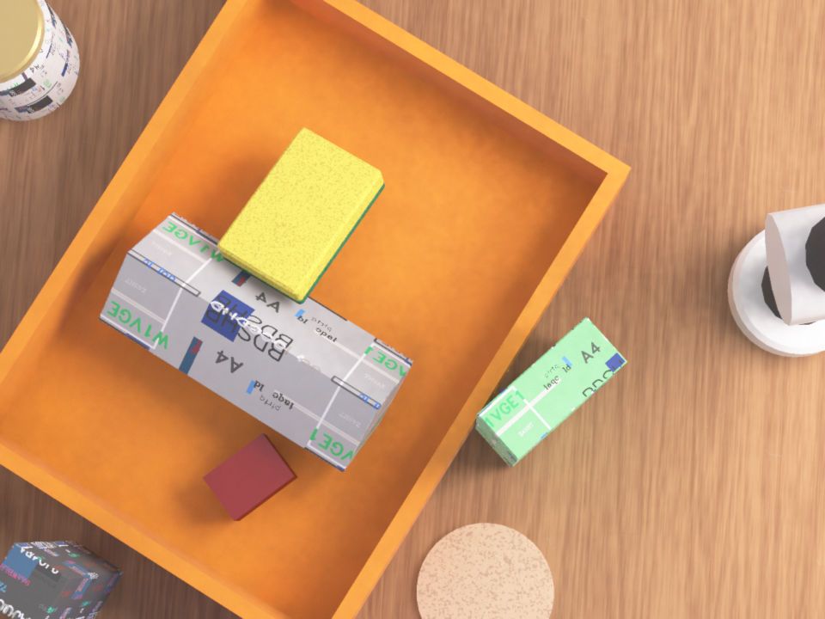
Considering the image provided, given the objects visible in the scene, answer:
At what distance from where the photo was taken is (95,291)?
1473 millimetres

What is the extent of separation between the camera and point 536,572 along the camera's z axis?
4.734 feet

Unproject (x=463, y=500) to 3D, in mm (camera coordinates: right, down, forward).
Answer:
(36, 136, 1454)

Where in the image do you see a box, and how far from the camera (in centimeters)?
[548,392], 126.9 centimeters

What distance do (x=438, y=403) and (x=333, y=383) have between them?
4.55 inches

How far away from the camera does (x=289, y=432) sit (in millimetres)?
1401

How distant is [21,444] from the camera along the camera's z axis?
1463mm

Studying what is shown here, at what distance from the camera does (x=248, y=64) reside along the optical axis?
1488 millimetres

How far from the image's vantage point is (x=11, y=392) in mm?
1437

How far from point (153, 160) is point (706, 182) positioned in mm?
397

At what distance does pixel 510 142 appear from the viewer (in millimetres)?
1477

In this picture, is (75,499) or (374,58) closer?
(75,499)

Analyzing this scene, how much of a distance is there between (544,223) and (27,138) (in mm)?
382

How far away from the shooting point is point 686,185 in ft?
4.83

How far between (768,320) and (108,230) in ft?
1.53

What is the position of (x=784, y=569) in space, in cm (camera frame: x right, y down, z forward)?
(26.3, 18.4, 144.3)

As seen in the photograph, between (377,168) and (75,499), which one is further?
(377,168)
